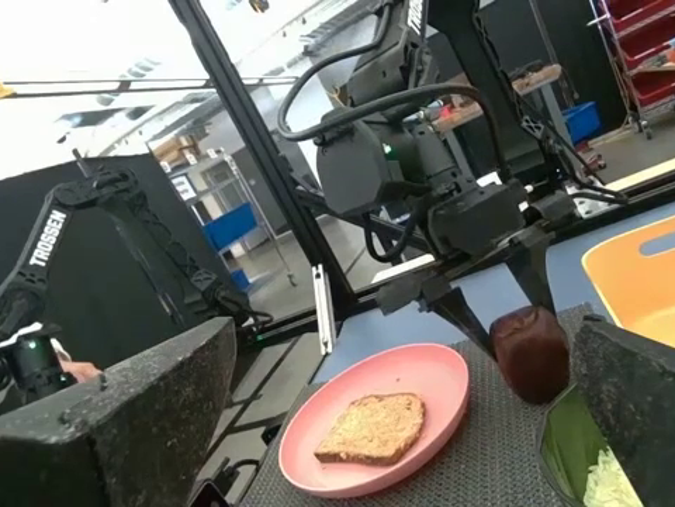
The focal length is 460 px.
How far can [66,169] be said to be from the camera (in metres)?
2.519

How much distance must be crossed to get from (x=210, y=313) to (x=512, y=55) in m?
3.746

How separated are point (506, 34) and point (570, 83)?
66.2 centimetres

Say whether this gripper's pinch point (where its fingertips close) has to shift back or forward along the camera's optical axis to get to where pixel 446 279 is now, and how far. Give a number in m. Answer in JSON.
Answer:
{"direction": "forward", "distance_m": 0.248}

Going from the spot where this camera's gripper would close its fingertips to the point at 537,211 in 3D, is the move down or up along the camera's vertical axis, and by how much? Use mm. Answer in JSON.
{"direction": "up", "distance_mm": 53}

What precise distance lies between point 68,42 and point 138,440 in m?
3.932

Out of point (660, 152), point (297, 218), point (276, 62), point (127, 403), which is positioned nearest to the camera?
point (127, 403)

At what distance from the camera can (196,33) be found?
2.261 feet

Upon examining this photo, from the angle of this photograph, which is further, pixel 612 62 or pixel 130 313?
pixel 612 62

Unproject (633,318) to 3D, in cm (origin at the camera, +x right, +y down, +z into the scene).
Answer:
(26.0, 5.8, 38.4)

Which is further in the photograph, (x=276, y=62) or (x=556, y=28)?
(x=276, y=62)

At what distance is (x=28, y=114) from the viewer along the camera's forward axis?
3.325 metres

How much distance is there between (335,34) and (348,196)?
4.569 meters

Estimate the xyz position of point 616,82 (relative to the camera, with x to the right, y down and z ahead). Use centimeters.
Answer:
(226.6, -138.6, 355.7)

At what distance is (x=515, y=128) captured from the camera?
23.13 inches

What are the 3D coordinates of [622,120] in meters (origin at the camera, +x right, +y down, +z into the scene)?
(2.348, -1.095, 3.613)

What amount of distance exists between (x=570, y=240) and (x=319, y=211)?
1.226ft

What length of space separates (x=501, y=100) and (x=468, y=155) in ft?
7.467

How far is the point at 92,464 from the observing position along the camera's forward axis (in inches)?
2.33

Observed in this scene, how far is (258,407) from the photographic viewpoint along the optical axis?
2672 mm

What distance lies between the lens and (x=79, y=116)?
3.564 metres

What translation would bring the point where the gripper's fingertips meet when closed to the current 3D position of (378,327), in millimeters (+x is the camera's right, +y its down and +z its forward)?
(47, 90, 560)

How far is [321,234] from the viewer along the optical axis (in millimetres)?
747

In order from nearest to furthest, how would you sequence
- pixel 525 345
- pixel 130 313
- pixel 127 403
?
pixel 127 403, pixel 525 345, pixel 130 313

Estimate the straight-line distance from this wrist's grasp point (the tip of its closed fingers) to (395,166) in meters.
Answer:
0.233

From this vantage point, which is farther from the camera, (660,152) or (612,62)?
(612,62)

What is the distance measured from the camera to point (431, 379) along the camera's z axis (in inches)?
17.59
